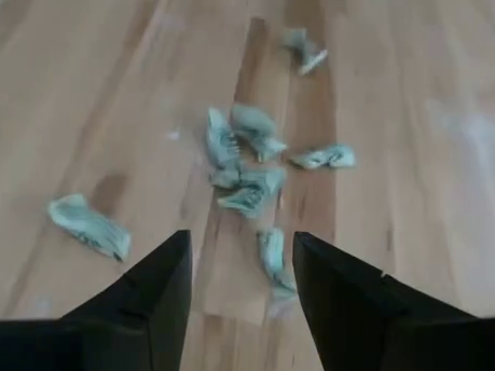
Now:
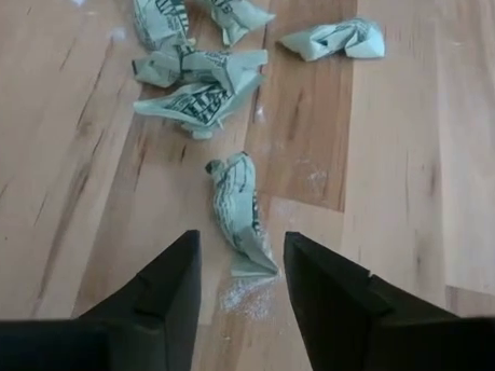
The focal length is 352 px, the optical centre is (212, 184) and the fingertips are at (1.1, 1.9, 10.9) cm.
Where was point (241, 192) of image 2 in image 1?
[276, 248]
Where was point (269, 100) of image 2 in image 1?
[286, 195]
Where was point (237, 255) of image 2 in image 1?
[276, 284]
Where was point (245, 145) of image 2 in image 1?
[274, 221]
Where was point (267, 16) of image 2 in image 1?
[284, 146]
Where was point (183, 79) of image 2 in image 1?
[239, 184]
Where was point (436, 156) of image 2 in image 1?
[390, 225]
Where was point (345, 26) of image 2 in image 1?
[329, 150]
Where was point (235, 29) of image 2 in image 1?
[265, 153]
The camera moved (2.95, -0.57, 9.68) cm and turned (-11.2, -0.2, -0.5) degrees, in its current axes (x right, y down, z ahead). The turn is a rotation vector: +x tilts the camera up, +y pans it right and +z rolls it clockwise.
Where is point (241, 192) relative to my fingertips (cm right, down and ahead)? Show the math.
Same point in image 1: (276, 248)
Lens distortion: small
Without the rotation = (276, 248) rotated by (11.2, 0.2, 0.5) degrees = (276, 179)
Disparity in x = 276 − 241 = 35 px
Pixels from centre = 276 − 212 = 64 px
Depth = (focal length × move right − pixels from centre × move ahead) ÷ disparity = (352 × 2.95 − 64 × 9.68) ÷ 35 = (1038.4 − 619.52) ÷ 35 = 418.88 ÷ 35 = 12.0 cm
Right of the camera = (x − centre x) × depth ÷ focal length = (241 − 212) × 12.0 ÷ 352 = 1.0 cm
Down from the camera = (y − centre y) × depth ÷ focal length = (192 − 184) × 12.0 ÷ 352 = 0.3 cm
From the fingertips = (right, down, depth) − fingertips = (1.0, 0.3, 12.0) − (1.1, 1.9, 10.9) = (-0.1, -1.6, 1.1) cm
If I closed now, would that point be between the fingertips? no
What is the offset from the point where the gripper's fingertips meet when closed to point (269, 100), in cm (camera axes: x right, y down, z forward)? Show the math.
Same point in image 1: (286, 195)
Lens distortion: small
Without the rotation = (286, 195) rotated by (11.2, 0.2, 0.5) degrees = (288, 126)
Disparity in y = 126 − 100 = 26 px
Pixels from centre = 126 − 184 = -58 px
Depth = (focal length × move down − pixels from centre × move ahead) ÷ disparity = (352 × (-0.57) − (-58) × 9.68) ÷ 26 = (-200.64 − (-561.44)) ÷ 26 = 360.8 ÷ 26 = 13.9 cm
Right of the camera = (x − centre x) × depth ÷ focal length = (269 − 212) × 13.9 ÷ 352 = 2.3 cm
Down from the camera = (y − centre y) × depth ÷ focal length = (100 − 184) × 13.9 ÷ 352 = -3.3 cm
From the fingertips = (right, down, depth) − fingertips = (2.3, -3.3, 13.9) − (1.1, 1.9, 10.9) = (1.2, -5.2, 3.0) cm
If I closed now, would that point be between the fingertips? no
